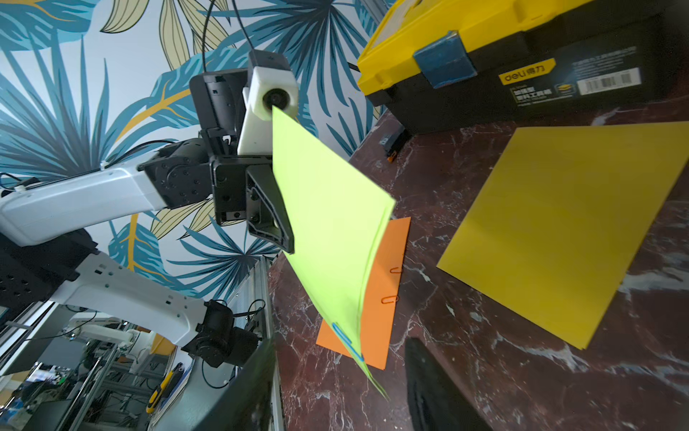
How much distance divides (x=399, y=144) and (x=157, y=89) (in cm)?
56.7

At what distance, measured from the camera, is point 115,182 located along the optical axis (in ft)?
0.899

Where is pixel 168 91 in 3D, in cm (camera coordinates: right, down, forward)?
(-39.8, -26.4, 56.7)

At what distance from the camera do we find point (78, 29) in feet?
1.588

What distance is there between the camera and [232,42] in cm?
57.8

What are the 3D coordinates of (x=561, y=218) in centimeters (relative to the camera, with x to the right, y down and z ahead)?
(22.7, 0.6, 24.6)

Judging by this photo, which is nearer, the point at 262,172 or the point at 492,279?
the point at 262,172

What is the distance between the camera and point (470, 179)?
0.352 m

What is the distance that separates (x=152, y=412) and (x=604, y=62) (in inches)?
47.59

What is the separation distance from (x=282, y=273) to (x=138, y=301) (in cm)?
30.9

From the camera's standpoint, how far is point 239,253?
779mm

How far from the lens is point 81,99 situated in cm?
52.3

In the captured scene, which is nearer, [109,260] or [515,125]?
[515,125]

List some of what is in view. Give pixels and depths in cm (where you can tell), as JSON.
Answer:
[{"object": "yellow sheet", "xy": [559, 231], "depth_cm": 24.1}, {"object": "blue paperclip", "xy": [346, 341]}]

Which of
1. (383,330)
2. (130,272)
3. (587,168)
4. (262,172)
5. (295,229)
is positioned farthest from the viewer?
(130,272)

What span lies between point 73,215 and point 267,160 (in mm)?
260

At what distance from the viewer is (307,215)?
16.0cm

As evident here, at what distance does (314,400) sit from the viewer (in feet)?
1.174
